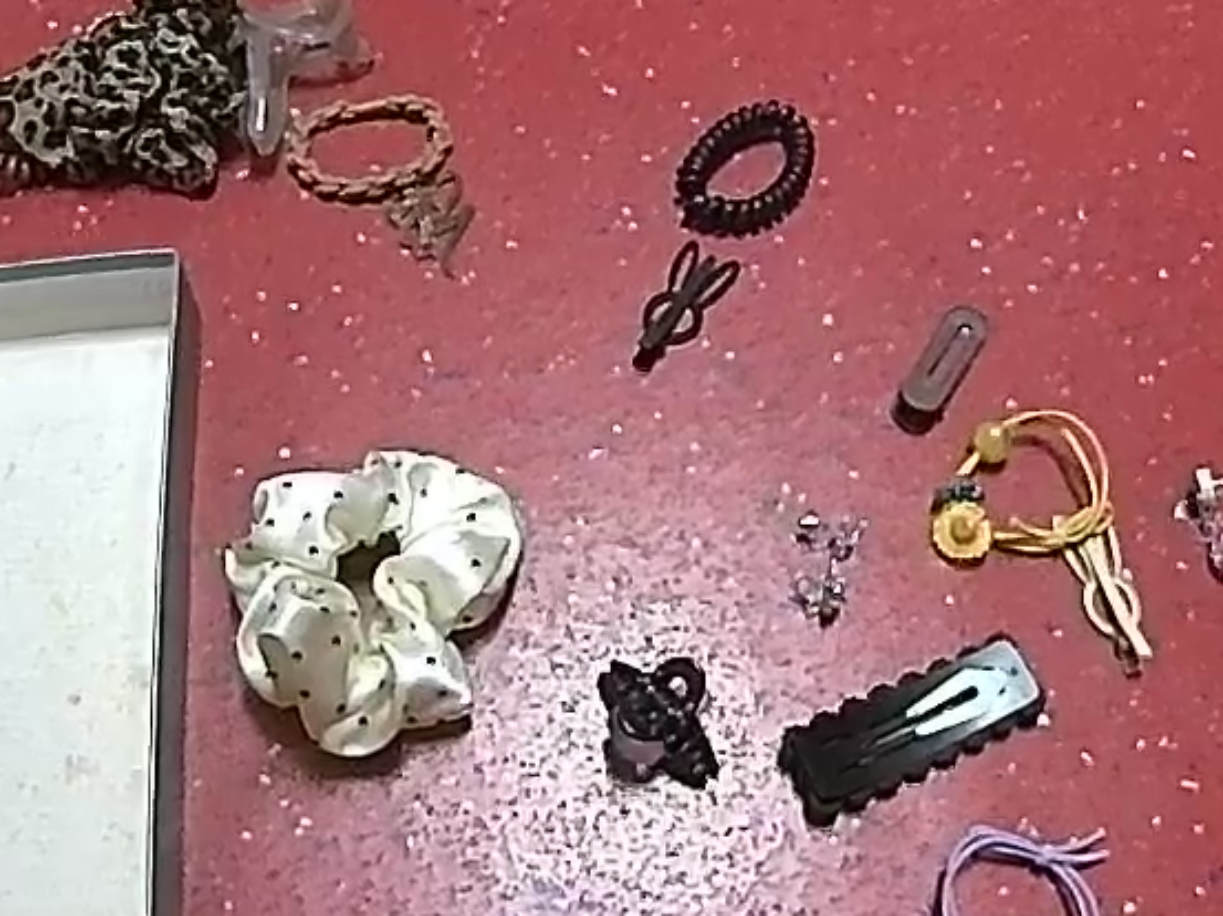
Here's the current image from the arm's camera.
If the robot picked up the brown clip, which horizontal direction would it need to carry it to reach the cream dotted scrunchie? left
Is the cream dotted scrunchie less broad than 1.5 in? no
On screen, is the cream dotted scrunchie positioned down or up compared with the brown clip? down
